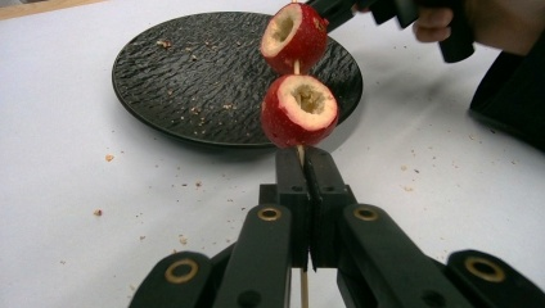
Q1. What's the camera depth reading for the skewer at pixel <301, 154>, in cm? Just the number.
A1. 9.9

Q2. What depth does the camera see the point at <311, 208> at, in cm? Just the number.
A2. 8.1

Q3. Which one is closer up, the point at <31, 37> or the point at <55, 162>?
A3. point at <55, 162>

